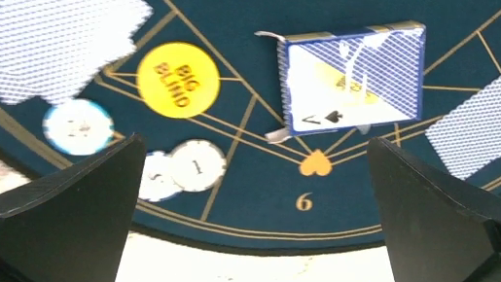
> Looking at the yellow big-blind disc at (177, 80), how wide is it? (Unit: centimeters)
I'd estimate 5.3 centimeters.
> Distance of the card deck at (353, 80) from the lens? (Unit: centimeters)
Roughly 24.7 centimeters.
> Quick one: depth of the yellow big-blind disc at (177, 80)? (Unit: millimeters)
Its depth is about 245 millimeters.
